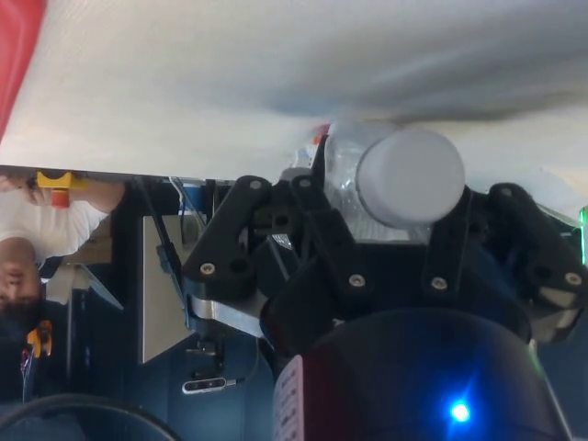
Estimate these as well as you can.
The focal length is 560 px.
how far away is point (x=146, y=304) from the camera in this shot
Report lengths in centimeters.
Approximately 139.8cm.
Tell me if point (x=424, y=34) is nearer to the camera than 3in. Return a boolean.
False
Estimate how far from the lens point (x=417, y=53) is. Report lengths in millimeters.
155mm, roughly.
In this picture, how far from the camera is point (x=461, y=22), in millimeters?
Looks like 130mm.
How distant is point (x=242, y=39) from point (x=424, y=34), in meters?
Around 0.047m, point to point.
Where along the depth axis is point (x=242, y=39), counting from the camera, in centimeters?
The camera is 14.7cm from point (x=242, y=39).
